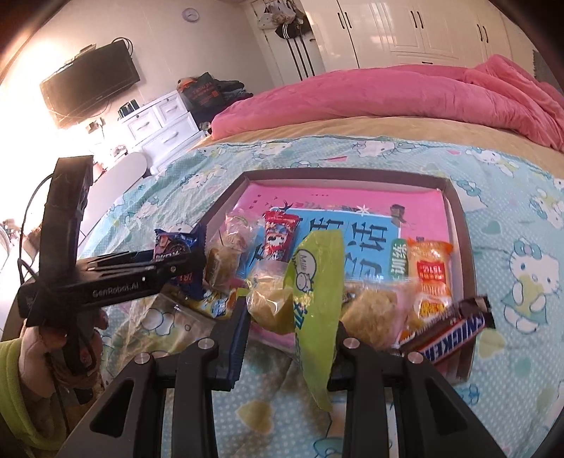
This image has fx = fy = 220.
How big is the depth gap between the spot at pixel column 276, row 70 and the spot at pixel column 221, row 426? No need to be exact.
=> About 2382 millimetres
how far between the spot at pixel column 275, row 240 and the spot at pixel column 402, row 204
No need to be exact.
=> About 159 millimetres
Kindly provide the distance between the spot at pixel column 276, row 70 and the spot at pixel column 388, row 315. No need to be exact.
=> About 3645 millimetres
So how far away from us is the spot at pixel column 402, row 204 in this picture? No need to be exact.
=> About 227 millimetres
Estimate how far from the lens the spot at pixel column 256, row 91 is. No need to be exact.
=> About 2405 millimetres
